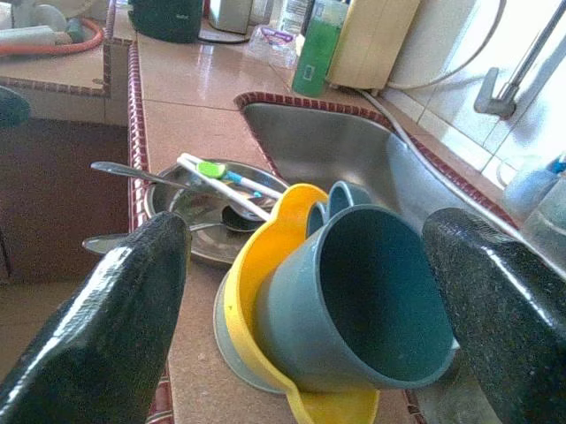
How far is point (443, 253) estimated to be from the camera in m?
0.090

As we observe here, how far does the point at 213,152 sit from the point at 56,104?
0.484 m

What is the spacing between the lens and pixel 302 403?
0.581 ft

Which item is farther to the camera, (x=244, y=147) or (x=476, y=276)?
(x=244, y=147)

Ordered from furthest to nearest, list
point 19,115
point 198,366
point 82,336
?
point 198,366 > point 19,115 > point 82,336

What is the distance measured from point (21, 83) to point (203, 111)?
1.377ft

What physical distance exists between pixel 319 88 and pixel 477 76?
27.5 centimetres

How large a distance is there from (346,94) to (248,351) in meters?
0.680

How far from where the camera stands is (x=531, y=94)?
0.531 meters

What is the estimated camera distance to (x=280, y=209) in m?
0.223

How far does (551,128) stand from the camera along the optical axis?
1.663 feet

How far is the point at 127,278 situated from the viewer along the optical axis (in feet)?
0.220

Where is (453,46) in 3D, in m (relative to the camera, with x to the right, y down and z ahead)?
(0.315, -0.299, 0.659)

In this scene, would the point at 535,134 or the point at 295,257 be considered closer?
the point at 295,257

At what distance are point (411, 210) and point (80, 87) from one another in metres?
0.667

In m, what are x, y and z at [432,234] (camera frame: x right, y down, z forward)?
(0.040, 0.007, 0.095)

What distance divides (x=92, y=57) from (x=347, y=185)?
32.09 inches

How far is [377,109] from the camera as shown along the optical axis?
73.6cm

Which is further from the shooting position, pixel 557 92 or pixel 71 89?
pixel 71 89

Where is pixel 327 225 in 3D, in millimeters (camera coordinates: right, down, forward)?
(20, 8, 162)

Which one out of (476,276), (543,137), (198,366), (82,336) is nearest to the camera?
(82,336)

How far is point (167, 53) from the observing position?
2.119 feet

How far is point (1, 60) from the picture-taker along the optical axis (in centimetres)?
68.5
